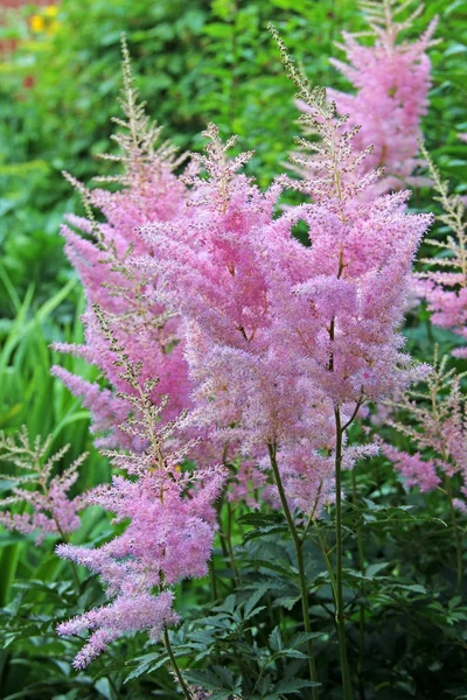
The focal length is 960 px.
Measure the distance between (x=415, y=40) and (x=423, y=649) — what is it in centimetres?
241

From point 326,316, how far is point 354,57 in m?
1.69

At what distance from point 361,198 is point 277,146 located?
1552 millimetres

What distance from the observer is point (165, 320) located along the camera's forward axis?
2.21m

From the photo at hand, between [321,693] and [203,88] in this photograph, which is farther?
[203,88]

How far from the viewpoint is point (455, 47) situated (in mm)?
3346

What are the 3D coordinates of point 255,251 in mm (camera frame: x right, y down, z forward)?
(39, -176, 1724)

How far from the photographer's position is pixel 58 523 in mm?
2363

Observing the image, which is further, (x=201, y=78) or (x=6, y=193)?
(x=6, y=193)

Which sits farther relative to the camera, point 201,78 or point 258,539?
point 201,78

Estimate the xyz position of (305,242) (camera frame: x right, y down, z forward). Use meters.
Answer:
(0.27, -0.40, 3.58)

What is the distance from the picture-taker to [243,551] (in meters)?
2.38

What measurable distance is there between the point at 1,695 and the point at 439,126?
246cm

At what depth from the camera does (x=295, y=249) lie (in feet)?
5.69

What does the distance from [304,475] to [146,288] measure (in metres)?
0.71

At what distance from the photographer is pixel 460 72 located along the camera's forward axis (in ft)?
10.9

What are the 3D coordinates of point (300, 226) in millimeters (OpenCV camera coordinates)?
(250, -459, 3594)

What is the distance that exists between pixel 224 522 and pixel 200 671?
65.1 inches

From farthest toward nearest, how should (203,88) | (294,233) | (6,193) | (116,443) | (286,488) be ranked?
(6,193), (203,88), (294,233), (116,443), (286,488)

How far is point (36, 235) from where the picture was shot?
24.4ft

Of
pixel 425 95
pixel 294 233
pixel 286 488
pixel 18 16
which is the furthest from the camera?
pixel 18 16

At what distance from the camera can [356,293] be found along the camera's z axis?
1.67 metres

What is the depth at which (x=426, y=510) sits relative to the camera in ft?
9.09
